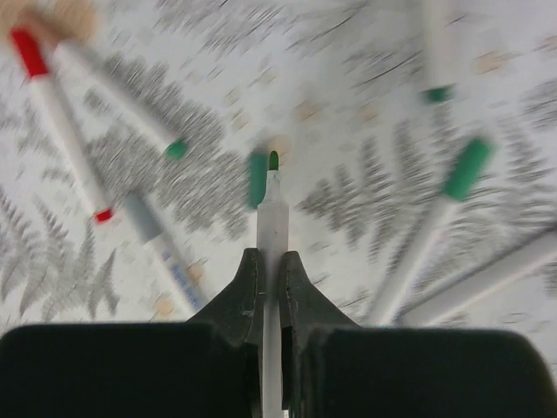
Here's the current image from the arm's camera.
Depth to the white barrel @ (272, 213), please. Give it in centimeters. I'd estimate 13.2 cm.
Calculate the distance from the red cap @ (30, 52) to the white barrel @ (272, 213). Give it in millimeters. I get 195 mm.
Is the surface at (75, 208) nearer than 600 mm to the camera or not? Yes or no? yes
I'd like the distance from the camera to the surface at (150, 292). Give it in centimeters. Approximately 25.0 cm.
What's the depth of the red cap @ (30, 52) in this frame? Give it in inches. It's 8.7 in away.
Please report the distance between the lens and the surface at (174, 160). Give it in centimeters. I'd say 22.3 cm.
